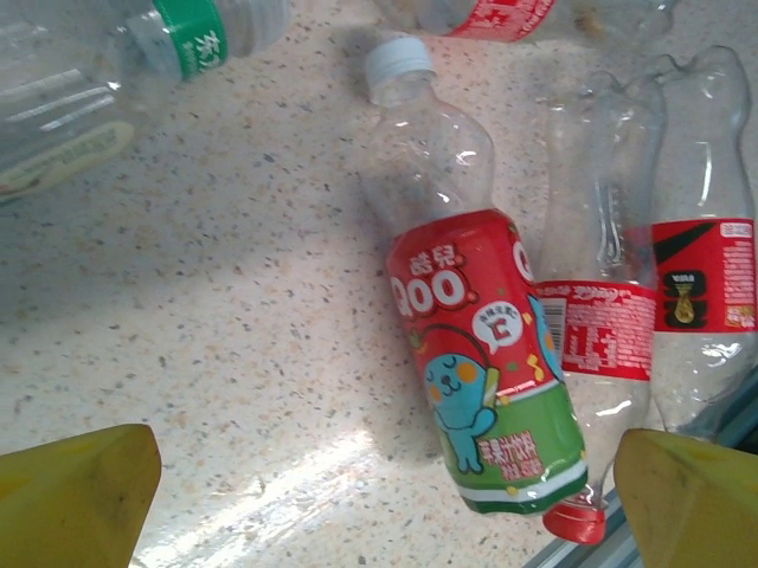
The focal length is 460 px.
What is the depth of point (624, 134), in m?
0.245
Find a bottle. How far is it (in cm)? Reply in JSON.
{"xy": [462, 283], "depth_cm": 18.1}
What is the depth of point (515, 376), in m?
0.180
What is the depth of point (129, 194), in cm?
17.9
